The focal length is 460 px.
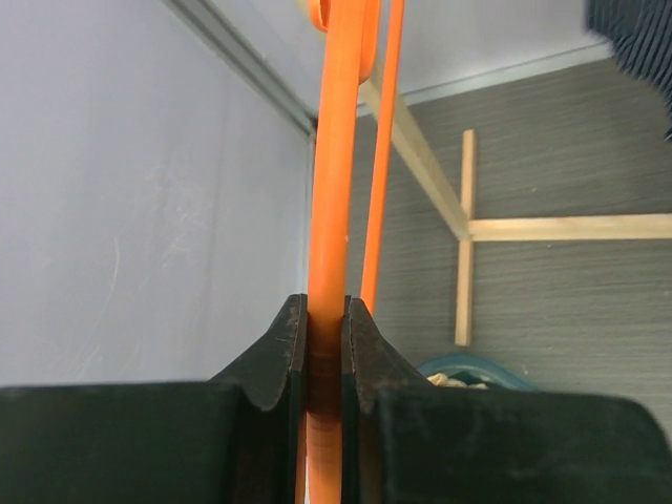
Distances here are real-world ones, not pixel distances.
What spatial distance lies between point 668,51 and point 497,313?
309 millimetres

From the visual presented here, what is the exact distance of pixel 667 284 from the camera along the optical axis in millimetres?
474

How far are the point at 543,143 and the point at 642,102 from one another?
111 millimetres

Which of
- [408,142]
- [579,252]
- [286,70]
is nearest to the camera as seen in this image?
[408,142]

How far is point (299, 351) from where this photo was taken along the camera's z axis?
99mm

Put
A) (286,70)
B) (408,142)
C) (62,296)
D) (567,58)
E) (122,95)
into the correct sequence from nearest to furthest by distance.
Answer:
(408,142)
(62,296)
(122,95)
(567,58)
(286,70)

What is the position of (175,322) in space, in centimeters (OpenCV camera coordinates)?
(-16.3, 7.2, 45.8)

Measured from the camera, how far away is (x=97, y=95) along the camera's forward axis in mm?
399

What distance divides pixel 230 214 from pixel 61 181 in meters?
0.213

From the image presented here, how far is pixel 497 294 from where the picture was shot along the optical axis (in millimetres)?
543

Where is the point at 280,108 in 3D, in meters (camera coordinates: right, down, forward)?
(-0.082, -0.214, 0.678)

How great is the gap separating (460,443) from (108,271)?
418 mm

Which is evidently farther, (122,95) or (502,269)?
(502,269)

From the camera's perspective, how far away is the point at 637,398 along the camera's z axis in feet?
0.112

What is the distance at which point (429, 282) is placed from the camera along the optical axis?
0.581m

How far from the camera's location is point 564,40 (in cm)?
56.7

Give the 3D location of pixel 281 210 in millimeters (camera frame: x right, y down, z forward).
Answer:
(-78, -60, 658)

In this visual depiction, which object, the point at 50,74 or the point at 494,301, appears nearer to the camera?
the point at 50,74

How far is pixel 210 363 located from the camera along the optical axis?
499 mm

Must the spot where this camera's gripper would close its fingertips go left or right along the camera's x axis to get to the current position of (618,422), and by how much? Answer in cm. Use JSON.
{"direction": "right", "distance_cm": 2.6}

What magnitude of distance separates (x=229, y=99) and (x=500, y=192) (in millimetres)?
361

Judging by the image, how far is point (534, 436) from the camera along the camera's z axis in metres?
0.032

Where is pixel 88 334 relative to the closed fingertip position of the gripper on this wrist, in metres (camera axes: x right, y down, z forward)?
(-0.200, 0.050, 0.222)

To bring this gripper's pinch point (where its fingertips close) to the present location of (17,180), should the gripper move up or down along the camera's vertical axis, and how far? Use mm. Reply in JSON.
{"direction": "up", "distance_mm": 72}

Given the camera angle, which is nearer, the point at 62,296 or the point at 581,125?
the point at 62,296

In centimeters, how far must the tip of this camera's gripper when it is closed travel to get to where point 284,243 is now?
51.5

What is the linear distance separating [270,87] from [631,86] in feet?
1.487
